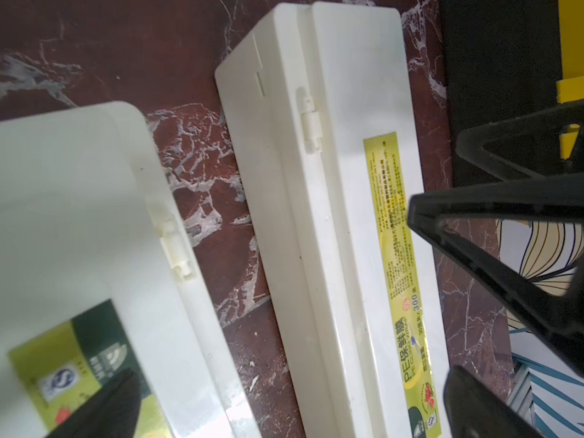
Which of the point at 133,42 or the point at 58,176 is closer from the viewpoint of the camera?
the point at 58,176

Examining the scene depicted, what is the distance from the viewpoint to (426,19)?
1.331 ft

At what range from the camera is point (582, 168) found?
0.572 ft

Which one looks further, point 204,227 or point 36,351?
point 204,227

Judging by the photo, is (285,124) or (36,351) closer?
(36,351)

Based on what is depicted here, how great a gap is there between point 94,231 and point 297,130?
10.6cm

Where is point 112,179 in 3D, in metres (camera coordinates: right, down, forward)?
(-0.064, -0.013, 0.110)

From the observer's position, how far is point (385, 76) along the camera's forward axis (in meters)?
0.19

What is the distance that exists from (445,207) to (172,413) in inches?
5.27

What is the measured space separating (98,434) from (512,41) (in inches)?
18.88

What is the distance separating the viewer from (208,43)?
8.82 inches

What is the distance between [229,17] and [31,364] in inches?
9.28

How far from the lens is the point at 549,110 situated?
17.3 cm

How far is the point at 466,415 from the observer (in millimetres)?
86

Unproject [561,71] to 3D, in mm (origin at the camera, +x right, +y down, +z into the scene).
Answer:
(285, -146, 322)

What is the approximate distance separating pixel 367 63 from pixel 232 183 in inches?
4.86

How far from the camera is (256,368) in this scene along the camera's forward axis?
25.3cm

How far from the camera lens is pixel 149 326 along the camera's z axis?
119 millimetres

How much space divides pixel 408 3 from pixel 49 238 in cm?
44.6

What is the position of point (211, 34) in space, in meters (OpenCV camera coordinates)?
(-0.060, -0.130, 0.226)

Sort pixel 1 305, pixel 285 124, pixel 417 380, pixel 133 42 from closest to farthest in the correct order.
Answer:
pixel 1 305 < pixel 285 124 < pixel 133 42 < pixel 417 380

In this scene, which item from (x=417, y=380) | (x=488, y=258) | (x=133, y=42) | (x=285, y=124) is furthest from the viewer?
(x=417, y=380)

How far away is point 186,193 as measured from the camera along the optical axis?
8.54 inches
